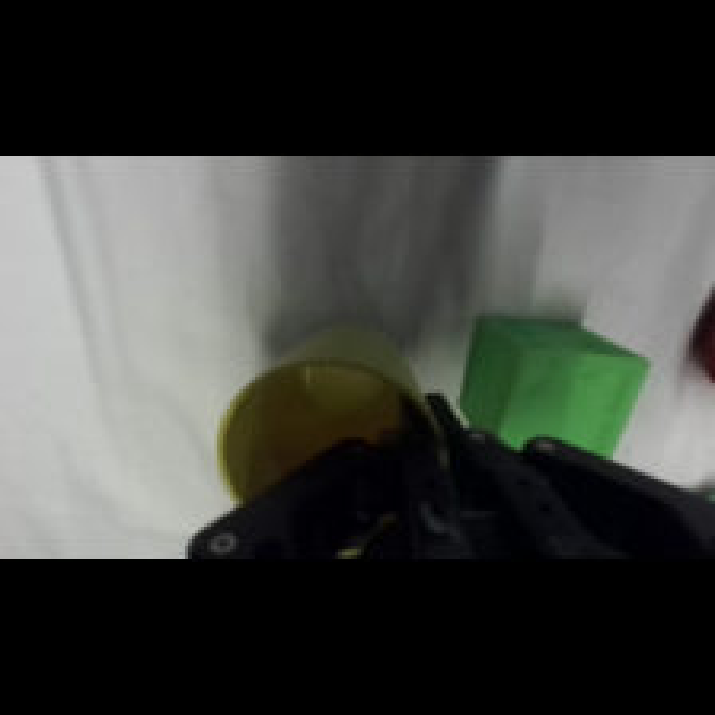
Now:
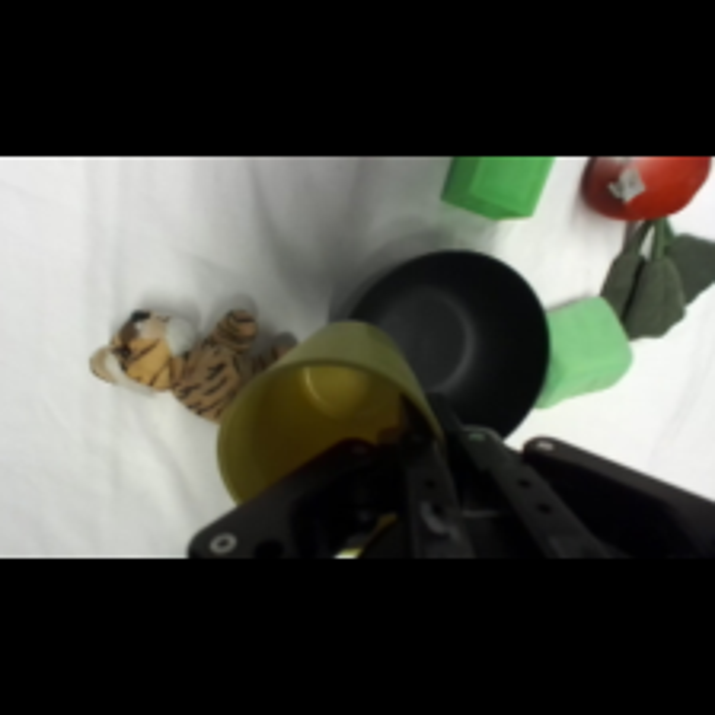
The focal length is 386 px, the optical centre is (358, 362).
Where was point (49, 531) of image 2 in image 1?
out of view
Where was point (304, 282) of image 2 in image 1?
hidden
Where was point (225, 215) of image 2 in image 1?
[163, 480]
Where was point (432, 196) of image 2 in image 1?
hidden
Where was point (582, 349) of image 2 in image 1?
out of view
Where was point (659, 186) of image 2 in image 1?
out of view
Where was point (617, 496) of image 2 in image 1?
on the gripper
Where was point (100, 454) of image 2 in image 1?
out of view
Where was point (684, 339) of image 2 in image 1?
out of view
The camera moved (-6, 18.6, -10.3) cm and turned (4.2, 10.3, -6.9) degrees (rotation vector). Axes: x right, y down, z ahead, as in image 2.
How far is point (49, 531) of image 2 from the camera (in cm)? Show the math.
Match in image 1: out of view, so can't triangulate
Depth by eye ≈ 35.6 cm
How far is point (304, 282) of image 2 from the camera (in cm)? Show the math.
Match in image 1: hidden, so can't triangulate
Depth by eye ≈ 32.9 cm
